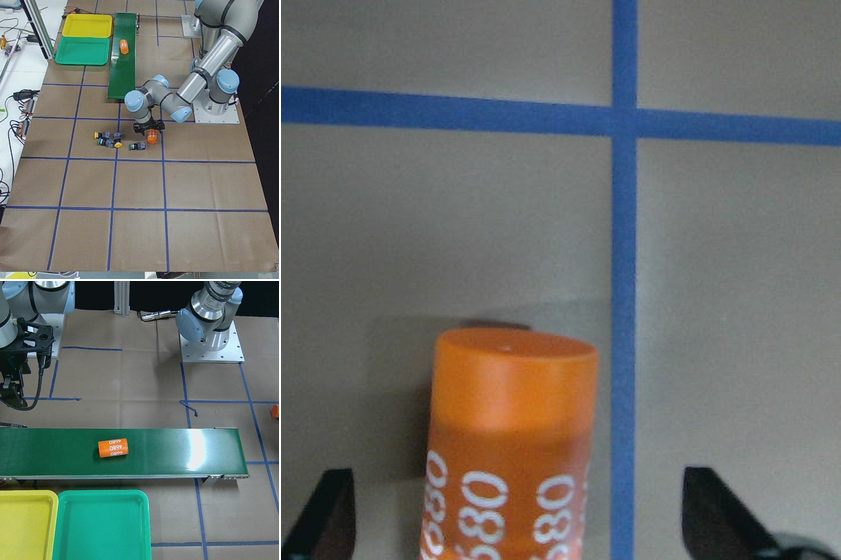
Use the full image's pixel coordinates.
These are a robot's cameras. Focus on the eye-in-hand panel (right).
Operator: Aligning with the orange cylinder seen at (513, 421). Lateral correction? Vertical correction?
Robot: Left by 0.4 cm / up by 2.4 cm
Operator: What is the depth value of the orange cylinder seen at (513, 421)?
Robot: 13.9 cm
